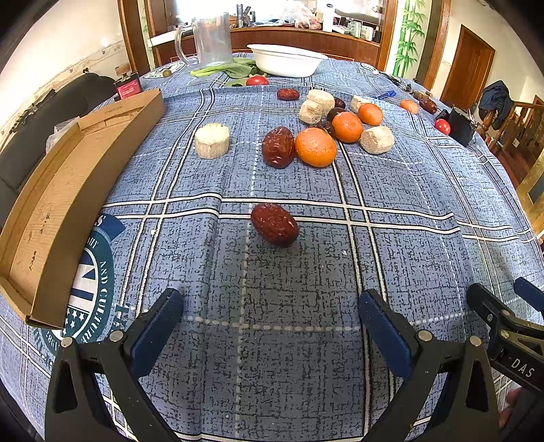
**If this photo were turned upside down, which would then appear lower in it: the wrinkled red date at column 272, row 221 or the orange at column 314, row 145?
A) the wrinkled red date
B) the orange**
B)

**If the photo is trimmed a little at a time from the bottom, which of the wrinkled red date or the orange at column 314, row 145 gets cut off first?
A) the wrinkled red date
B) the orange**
A)

